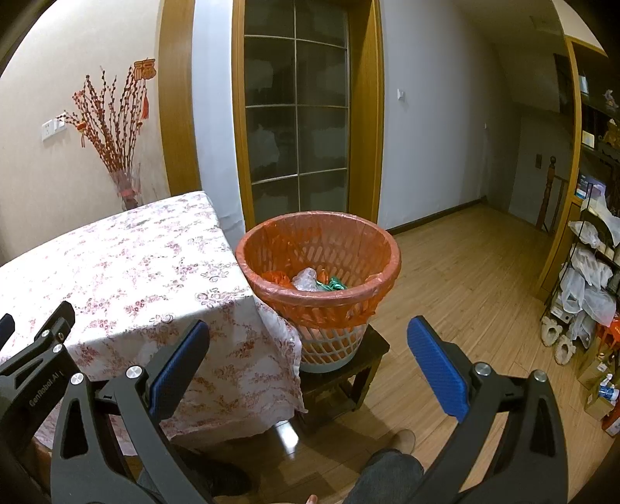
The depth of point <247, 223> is 130.2 cm.
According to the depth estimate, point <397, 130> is 158.7 cm from the camera.
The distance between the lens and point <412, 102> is 153.7 cm.
